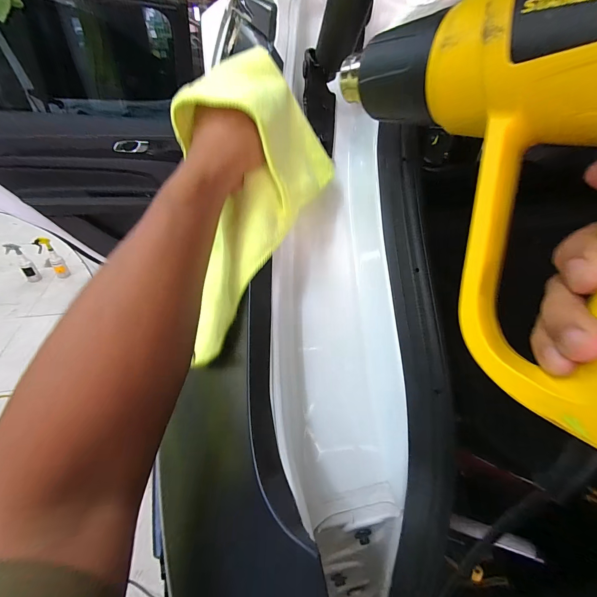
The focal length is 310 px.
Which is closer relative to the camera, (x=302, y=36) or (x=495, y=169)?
(x=495, y=169)

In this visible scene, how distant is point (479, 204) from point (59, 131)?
1.984 meters

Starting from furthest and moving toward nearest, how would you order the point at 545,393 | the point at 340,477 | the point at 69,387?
1. the point at 340,477
2. the point at 69,387
3. the point at 545,393

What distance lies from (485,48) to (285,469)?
0.286 meters

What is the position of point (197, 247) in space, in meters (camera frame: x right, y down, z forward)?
(-0.074, -0.037, 0.228)

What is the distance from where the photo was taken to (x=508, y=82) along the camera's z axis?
147mm

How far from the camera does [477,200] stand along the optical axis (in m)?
0.167

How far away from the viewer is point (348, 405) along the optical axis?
31.9cm

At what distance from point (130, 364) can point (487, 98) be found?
24.4 cm

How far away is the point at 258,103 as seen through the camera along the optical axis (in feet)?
0.764

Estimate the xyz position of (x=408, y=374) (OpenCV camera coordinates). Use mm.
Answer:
(97, 66, 275)

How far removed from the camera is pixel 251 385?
25.1 centimetres

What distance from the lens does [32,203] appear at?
1.397 metres

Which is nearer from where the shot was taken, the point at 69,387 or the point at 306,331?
the point at 69,387

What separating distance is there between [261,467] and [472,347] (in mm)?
169

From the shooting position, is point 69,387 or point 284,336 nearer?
point 69,387

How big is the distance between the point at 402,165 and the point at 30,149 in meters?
1.804

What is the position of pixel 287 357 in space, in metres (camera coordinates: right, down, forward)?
(-0.011, 0.058, 0.308)

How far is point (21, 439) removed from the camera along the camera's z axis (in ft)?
0.536

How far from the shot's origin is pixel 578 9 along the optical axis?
0.124 meters

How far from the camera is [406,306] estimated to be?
0.275 metres

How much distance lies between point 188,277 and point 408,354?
0.193m

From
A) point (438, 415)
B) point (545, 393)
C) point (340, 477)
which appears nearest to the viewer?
point (545, 393)
